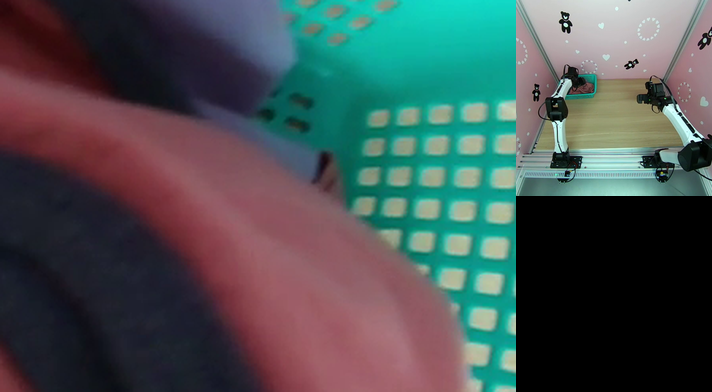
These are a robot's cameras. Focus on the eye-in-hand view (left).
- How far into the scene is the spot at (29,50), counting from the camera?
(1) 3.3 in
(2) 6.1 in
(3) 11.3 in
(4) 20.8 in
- 2
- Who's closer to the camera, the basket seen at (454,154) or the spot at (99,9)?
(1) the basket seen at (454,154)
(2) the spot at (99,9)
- 2
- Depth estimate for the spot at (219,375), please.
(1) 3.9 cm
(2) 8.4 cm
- 2
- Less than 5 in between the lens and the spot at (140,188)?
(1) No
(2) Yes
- 2
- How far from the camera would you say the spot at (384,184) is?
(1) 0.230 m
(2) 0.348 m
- 1
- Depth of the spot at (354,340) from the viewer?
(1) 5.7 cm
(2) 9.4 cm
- 2
